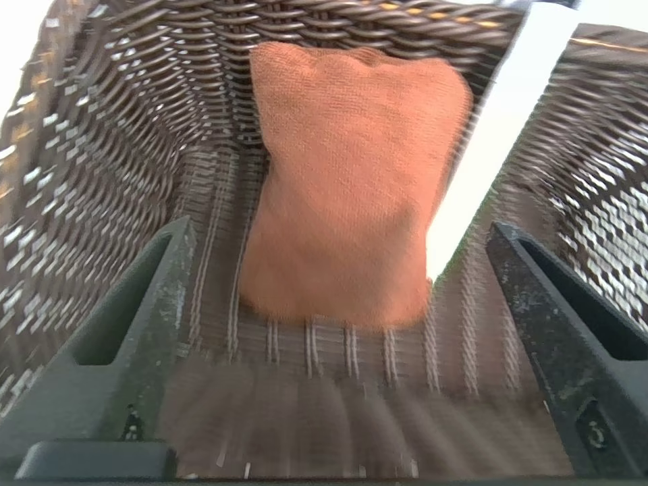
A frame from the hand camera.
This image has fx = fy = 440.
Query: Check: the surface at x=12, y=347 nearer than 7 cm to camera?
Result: No
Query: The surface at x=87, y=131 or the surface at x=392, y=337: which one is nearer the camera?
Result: surface at x=87, y=131
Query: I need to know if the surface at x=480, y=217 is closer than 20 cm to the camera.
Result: No
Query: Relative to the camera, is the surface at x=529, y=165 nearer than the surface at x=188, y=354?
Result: No
